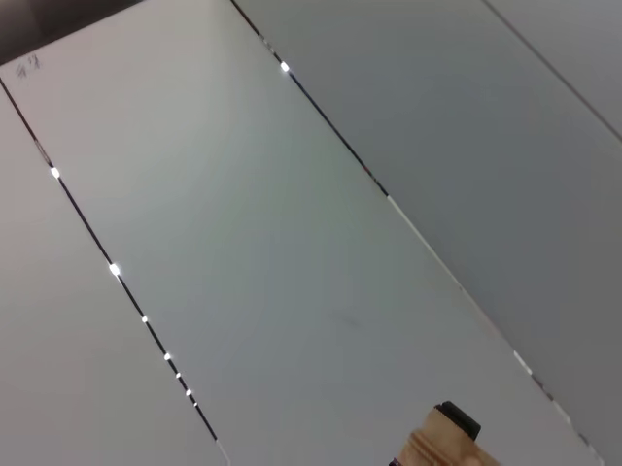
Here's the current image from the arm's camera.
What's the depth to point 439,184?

It's roughly 78.8 centimeters from the lens.

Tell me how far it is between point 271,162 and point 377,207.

Around 17.7 centimeters.

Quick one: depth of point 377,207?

89.5 centimeters or so.

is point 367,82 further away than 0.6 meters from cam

yes

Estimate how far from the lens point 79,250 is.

Somewhere near 83.8 centimeters.

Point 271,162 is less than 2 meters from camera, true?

yes

